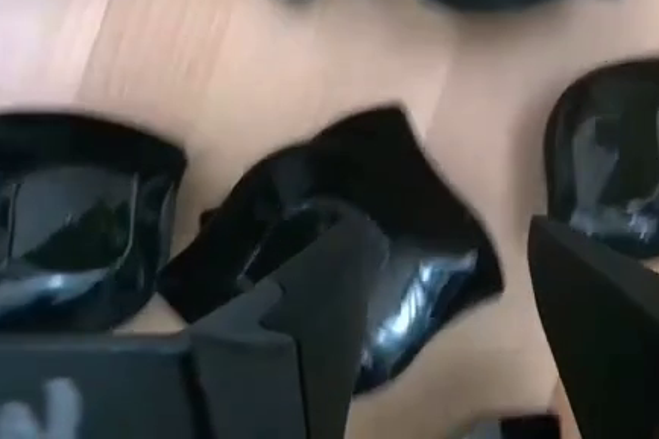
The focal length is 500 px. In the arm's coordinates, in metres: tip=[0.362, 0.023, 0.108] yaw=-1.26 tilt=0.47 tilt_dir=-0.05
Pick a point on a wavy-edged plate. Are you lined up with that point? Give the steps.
Wavy-edged plate: pixel (404, 208)
Spot straight below the gripper: (392, 232)
Offset right in the image: about 0.005 m
Offset up in the image: about 0.009 m
Image right, in the arm's axes = (cos(yaw), sin(yaw)) = (cos(-1.26), sin(-1.26)) = (0.306, -0.952)
Image up, in the arm's axes = (-sin(yaw), cos(yaw)) = (0.952, 0.306)
Move = offset right * image right + offset up * image up = 0.005 * (0.306, -0.952) + 0.009 * (0.952, 0.306) = (0.010, -0.002) m
Goal = tip + move = (0.362, 0.023) + (0.010, -0.002) = (0.372, 0.021) m
Length of the move = sqrt(0.010^2 + (-0.002)^2) = 0.010 m
Lined up (within 0.02 m)? 0.010 < 0.02, so yes
